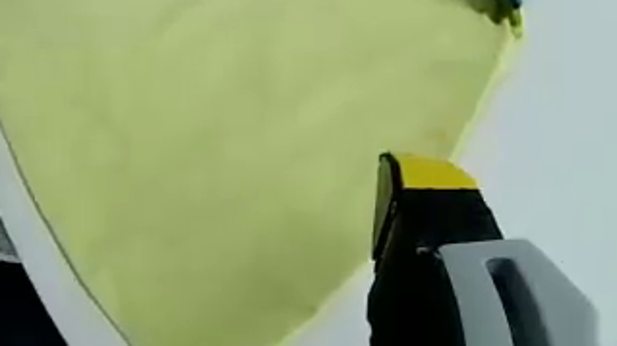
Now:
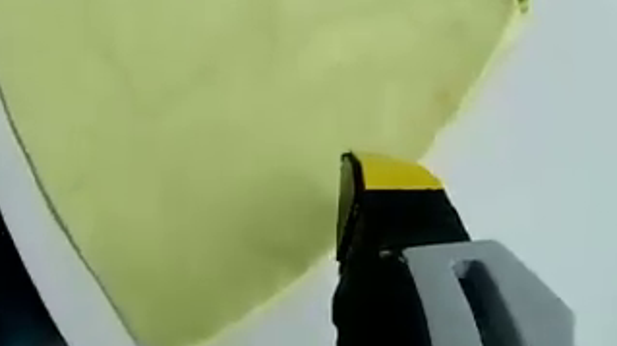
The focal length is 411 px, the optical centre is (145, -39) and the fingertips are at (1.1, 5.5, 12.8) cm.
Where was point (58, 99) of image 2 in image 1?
[74, 175]
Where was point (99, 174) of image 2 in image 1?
[115, 239]
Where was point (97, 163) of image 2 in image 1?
[113, 230]
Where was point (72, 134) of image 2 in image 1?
[88, 204]
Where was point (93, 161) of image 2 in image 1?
[110, 229]
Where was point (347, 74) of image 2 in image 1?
[343, 125]
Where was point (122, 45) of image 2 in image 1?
[127, 119]
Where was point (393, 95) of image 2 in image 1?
[390, 139]
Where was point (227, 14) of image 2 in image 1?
[223, 79]
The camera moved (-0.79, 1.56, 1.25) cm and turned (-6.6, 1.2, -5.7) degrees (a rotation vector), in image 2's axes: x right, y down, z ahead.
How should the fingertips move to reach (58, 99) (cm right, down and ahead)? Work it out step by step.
In image 1: (74, 175)
Lens distortion: too large to triangulate
Depth by eye ≈ 16.5 cm
Right of the camera ≈ -3.7 cm
Down from the camera ≈ 5.9 cm
From the fingertips = (right, down, depth) - fingertips = (-3.7, 5.9, 16.5) - (1.1, 5.5, 12.8) = (-4.8, 0.4, 3.7) cm
If I closed now, would that point be between the fingertips? no
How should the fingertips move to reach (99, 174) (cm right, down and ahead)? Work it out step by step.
In image 1: (115, 239)
Lens distortion: too large to triangulate
Depth by eye ≈ 13.7 cm
Right of the camera ≈ -1.7 cm
Down from the camera ≈ 7.9 cm
From the fingertips = (right, down, depth) - fingertips = (-1.7, 7.9, 13.7) - (1.1, 5.5, 12.8) = (-2.8, 2.4, 0.9) cm
If I closed now, would that point be between the fingertips? no
